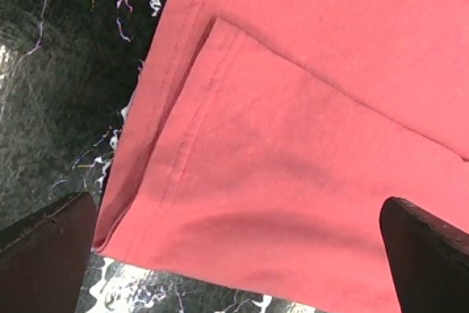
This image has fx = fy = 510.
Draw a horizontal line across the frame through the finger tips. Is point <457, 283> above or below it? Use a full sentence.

Point <457, 283> appears below the finger tips in the frame.

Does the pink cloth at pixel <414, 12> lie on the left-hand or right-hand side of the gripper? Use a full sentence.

The lateral correction needed for the pink cloth at pixel <414, 12> is to the right.

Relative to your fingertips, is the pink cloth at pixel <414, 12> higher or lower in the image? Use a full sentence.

In the image, the pink cloth at pixel <414, 12> appears higher than the fingertips.

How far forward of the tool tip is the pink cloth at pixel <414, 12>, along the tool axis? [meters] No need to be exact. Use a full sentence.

Measured along the approach axis, the fingertips are short of the pink cloth at pixel <414, 12> by 0.20 m.

